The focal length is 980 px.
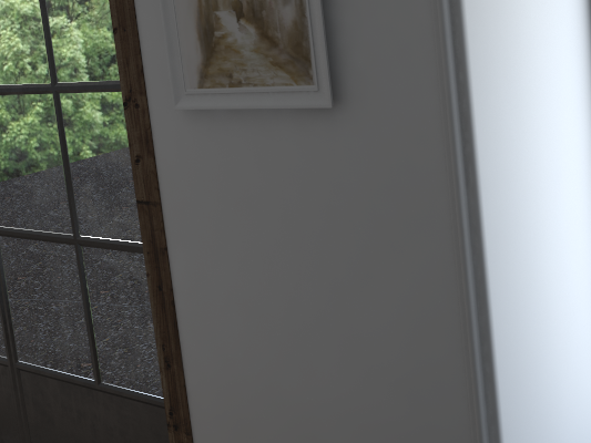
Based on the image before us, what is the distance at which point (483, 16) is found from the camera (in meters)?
1.75

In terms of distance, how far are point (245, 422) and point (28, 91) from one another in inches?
44.3

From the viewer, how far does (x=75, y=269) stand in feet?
9.18

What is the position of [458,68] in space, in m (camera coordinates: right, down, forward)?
(0.29, -0.27, 1.72)

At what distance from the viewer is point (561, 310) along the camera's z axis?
207 cm

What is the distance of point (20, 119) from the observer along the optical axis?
2787mm

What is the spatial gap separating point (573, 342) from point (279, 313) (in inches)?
24.7

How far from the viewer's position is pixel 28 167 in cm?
282

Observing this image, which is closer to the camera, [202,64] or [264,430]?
[202,64]

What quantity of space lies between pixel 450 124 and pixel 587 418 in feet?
2.74

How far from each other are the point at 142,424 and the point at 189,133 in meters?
0.99

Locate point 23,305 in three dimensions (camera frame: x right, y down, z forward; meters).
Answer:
(-0.82, 0.25, 3.00)

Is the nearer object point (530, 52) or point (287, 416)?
point (530, 52)

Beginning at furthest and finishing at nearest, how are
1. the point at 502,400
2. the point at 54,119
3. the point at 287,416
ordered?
the point at 54,119 > the point at 287,416 > the point at 502,400

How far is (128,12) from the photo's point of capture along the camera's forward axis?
2.19 m

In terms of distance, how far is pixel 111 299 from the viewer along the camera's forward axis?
2730 mm

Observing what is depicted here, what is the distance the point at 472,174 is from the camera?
1.76 metres

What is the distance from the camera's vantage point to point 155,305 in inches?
93.9

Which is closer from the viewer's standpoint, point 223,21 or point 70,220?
point 223,21

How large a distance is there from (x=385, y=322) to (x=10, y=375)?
1.61 metres

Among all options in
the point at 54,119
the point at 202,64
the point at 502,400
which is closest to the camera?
the point at 502,400

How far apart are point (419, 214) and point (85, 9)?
1146 millimetres

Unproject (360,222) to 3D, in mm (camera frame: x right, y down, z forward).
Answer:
(129, 0, 1938)
